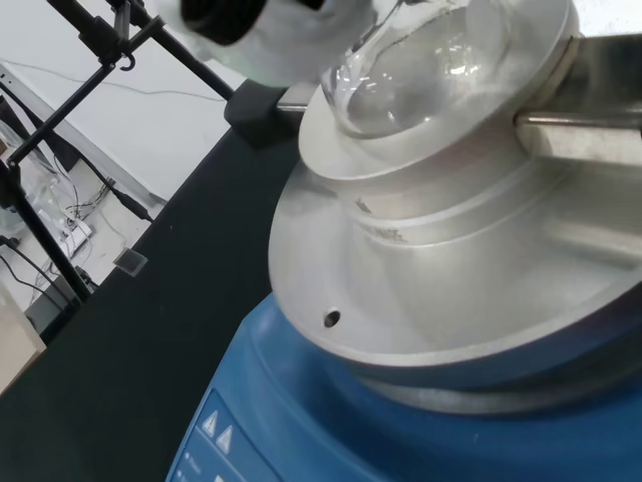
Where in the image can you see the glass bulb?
(421, 70)

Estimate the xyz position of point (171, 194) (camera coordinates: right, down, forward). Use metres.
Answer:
(-0.580, -0.182, 2.332)

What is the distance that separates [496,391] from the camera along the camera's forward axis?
0.473 feet

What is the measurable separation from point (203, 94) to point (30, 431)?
1927mm

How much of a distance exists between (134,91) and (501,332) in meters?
2.177

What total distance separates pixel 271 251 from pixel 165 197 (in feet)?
7.274

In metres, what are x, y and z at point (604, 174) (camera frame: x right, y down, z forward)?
(0.060, -0.015, 0.132)

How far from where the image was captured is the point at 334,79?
0.596 ft

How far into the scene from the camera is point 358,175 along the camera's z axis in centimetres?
14.6

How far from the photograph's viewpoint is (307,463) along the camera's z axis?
7.05 inches

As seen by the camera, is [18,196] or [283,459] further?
[18,196]

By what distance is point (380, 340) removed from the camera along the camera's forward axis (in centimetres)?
14.7

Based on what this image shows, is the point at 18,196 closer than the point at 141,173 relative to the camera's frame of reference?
Yes

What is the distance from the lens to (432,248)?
154mm

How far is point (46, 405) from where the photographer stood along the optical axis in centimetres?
42.1

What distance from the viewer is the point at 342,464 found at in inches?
6.61

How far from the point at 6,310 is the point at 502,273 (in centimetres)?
58.5

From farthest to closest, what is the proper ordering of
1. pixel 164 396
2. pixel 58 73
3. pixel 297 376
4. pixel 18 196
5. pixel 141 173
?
pixel 141 173, pixel 58 73, pixel 18 196, pixel 164 396, pixel 297 376
